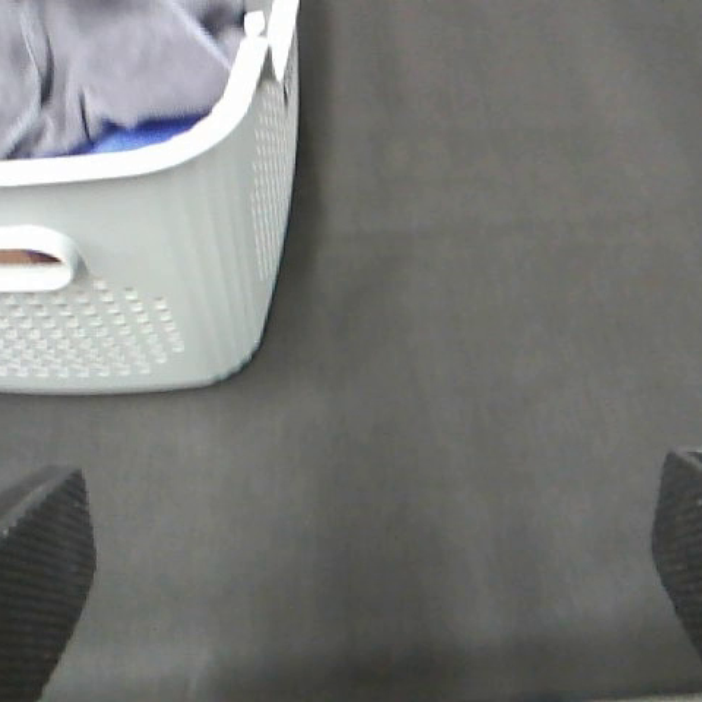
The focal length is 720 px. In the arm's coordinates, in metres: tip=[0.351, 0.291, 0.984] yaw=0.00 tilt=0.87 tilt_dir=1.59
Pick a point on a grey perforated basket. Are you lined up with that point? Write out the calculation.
Grey perforated basket: at (125, 293)
Going straight down, the gripper lands at: (361, 647)
Offset right in the image ≈ -0.104 m
Offset up in the image ≈ 0.129 m
Image right, in the arm's axes = (cos(yaw), sin(yaw)) = (cos(0.00), sin(0.00)) = (1.000, 0.000)
Image up, in the arm's axes = (-sin(yaw), cos(yaw)) = (0.000, 1.000)
Move = offset right × image right + offset up × image up = -0.104 × (1.000, 0.000) + 0.129 × (0.000, 1.000) = (-0.104, 0.129) m
Goal = tip + move = (0.351, 0.291) + (-0.104, 0.129) = (0.247, 0.420) m
Length of the move = √((-0.104)² + 0.129²) = 0.166 m
Lined up (within 0.02 m)? 0.166 ≥ 0.02, so no
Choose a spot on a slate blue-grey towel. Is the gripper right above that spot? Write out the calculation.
Slate blue-grey towel: at (95, 66)
Going straight down, the gripper lands at: (361, 647)
Offset right in the image ≈ -0.153 m
Offset up in the image ≈ 0.290 m
Image right, in the arm's axes = (cos(yaw), sin(yaw)) = (cos(0.00), sin(0.00)) = (1.000, 0.000)
Image up, in the arm's axes = (-sin(yaw), cos(yaw)) = (0.000, 1.000)
Move = offset right × image right + offset up × image up = -0.153 × (1.000, 0.000) + 0.290 × (0.000, 1.000) = (-0.153, 0.290) m
Goal = tip + move = (0.351, 0.291) + (-0.153, 0.290) = (0.198, 0.581) m
Length of the move = √((-0.153)² + 0.290²) = 0.328 m
Lined up (within 0.02 m)? 0.328 ≥ 0.02, so no
